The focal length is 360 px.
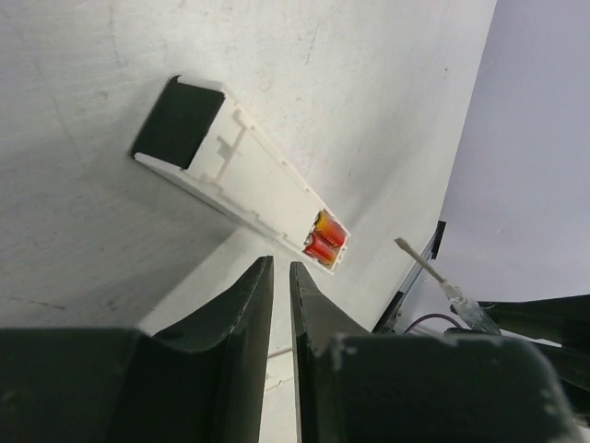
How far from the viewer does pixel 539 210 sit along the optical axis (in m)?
0.590

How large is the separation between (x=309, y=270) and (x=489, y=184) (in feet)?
1.640

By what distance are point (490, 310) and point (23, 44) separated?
0.249 meters

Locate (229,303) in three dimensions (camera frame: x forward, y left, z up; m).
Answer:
(0.096, 0.017, -0.020)

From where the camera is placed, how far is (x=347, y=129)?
224mm

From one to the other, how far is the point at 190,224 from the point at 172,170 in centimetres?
4.4

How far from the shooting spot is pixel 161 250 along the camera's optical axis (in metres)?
0.131

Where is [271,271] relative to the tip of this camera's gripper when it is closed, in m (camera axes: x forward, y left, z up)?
(0.003, 0.004, -0.002)

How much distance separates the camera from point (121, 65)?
0.316 feet

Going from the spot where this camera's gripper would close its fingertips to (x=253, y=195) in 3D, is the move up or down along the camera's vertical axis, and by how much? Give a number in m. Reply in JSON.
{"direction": "up", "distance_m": 0.028}

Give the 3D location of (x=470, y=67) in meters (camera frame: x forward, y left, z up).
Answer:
(0.465, -0.230, 0.204)

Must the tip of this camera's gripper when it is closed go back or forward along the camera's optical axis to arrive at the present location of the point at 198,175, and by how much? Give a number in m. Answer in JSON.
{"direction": "back", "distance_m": 0.048}

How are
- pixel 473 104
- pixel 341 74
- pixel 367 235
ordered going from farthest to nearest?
pixel 473 104 → pixel 367 235 → pixel 341 74

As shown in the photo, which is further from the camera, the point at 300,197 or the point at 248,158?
the point at 300,197

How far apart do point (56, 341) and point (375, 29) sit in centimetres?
22.8

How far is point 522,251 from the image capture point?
0.642 m

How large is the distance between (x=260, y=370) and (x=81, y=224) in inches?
2.80

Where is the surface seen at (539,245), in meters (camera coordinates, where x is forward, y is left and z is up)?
(0.618, -0.425, -0.033)

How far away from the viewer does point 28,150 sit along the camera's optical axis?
3.34 inches

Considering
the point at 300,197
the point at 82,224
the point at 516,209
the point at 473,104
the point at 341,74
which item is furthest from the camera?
the point at 516,209

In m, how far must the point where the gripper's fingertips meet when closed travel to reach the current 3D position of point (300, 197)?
0.031

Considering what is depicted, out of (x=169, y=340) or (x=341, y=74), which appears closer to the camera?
(x=169, y=340)

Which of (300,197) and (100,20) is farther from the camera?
(300,197)

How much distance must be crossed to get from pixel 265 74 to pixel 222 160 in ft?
0.187

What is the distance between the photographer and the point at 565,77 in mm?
485

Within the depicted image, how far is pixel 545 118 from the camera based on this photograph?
521 mm

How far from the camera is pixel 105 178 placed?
0.103 meters
